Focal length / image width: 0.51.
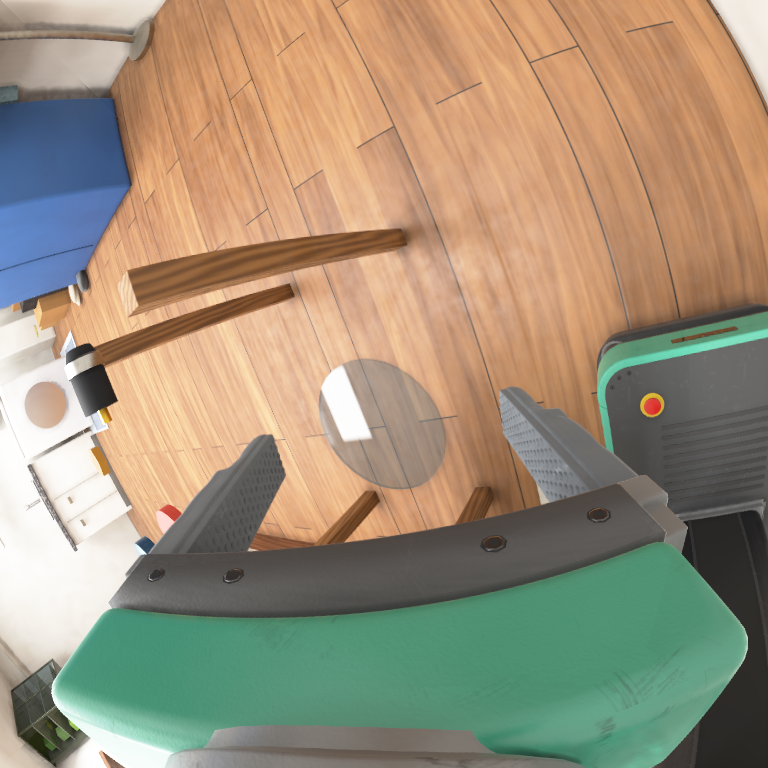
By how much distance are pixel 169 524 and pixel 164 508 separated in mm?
24

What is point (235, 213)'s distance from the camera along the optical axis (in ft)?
4.086

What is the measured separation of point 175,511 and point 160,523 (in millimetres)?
70

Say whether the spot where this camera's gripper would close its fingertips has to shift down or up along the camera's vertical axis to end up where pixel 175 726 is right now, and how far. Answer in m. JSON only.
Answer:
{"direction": "down", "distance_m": 0.022}

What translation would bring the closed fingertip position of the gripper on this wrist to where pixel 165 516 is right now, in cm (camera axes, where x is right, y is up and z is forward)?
(-31.1, -16.2, 28.3)

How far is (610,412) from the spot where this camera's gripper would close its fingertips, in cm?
62.0

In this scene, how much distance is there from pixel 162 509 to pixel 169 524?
2.4 centimetres

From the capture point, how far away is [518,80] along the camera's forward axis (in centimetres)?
67.3

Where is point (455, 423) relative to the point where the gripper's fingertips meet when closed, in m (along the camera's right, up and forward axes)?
(0.208, -0.091, 0.939)

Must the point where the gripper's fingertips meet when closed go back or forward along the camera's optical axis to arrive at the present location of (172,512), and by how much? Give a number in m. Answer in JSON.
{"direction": "forward", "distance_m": 0.282}

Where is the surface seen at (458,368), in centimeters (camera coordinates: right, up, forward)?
(20.4, 4.3, 105.2)

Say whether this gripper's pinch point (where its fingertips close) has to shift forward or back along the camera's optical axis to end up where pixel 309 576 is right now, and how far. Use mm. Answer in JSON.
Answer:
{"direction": "back", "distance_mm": 120}

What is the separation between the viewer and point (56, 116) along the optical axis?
1.121 metres

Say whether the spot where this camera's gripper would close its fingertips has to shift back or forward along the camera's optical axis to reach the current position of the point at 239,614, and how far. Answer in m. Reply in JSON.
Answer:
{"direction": "back", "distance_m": 0.128}

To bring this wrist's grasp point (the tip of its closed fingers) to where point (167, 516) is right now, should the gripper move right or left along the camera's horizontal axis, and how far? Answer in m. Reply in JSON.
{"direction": "left", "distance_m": 0.303}

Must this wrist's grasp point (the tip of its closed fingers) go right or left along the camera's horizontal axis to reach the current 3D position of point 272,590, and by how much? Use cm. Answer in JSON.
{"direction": "left", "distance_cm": 2.2}

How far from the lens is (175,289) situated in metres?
0.449

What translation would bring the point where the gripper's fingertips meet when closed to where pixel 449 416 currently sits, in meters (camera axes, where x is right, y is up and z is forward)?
(0.190, -0.070, 0.940)

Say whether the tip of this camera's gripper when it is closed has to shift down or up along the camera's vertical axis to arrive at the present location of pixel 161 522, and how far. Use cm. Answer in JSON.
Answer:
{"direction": "down", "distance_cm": 18.4}

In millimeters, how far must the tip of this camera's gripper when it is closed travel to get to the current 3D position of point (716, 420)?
699
